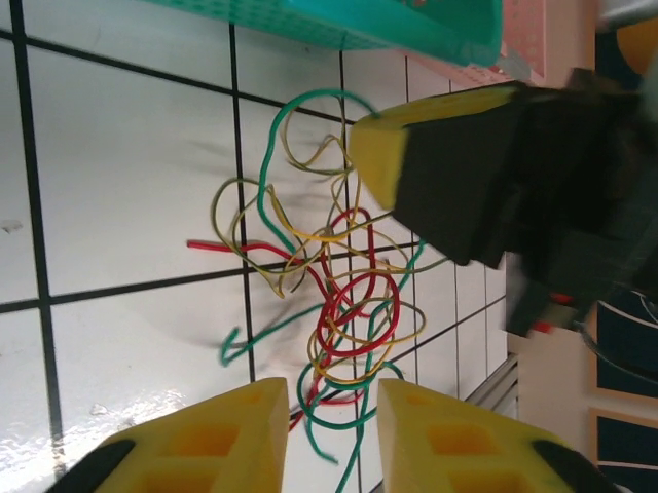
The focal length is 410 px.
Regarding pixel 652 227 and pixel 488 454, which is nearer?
pixel 488 454

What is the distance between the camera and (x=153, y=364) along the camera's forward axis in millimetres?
192

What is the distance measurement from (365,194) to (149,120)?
0.18 metres

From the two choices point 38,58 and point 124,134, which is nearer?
point 38,58

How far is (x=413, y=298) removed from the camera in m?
0.39

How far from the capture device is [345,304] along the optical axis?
0.30 metres

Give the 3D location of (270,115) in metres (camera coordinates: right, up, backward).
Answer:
(-0.034, 0.081, -0.247)

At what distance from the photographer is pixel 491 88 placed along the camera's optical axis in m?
0.15

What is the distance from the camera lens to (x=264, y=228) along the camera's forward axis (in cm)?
24.4

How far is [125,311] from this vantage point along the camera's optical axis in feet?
0.60

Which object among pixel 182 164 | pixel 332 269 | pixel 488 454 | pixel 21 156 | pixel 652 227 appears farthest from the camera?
pixel 332 269

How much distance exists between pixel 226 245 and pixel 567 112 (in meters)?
0.17

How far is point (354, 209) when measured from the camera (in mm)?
307

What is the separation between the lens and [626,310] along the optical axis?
572 millimetres

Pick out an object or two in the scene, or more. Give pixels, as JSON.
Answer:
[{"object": "cables", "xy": [344, 309]}]

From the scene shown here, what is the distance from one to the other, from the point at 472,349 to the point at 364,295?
0.26 m

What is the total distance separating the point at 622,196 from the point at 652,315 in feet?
1.96

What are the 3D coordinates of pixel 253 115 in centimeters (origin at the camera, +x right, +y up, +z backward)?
(-4.3, 7.8, -23.7)
